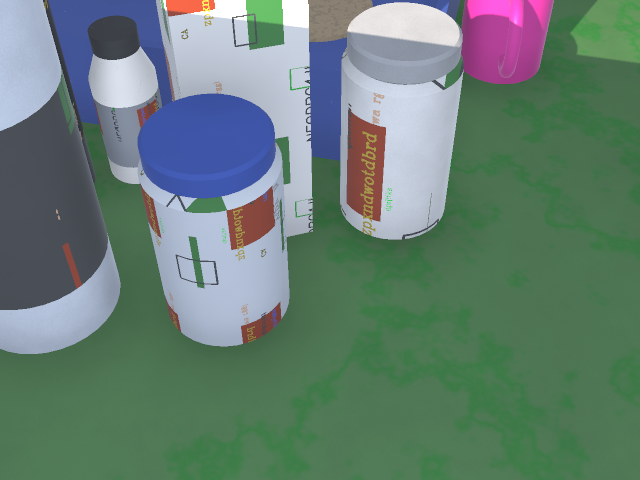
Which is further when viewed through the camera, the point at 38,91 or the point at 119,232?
the point at 119,232

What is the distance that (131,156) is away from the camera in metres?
0.553

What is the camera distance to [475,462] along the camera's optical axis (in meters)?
0.421

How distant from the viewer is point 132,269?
0.515 metres

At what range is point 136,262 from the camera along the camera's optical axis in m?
0.520

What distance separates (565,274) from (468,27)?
228mm

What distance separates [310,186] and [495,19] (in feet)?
0.711

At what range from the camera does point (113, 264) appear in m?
0.489

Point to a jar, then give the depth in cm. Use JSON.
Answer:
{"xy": [398, 118], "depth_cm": 45.4}

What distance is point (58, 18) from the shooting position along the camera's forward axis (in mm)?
718

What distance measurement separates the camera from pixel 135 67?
1.689ft

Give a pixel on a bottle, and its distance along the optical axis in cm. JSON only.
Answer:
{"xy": [121, 91], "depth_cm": 51.6}

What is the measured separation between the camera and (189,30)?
40.9 cm

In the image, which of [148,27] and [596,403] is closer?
[596,403]

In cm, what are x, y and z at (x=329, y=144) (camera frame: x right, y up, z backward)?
(0.7, 6.7, -57.8)

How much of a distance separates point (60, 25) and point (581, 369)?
1.695ft

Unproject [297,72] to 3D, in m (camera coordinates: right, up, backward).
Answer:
(-0.012, 0.091, -0.445)

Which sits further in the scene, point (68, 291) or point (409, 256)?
point (409, 256)

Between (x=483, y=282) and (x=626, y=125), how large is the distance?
200 millimetres
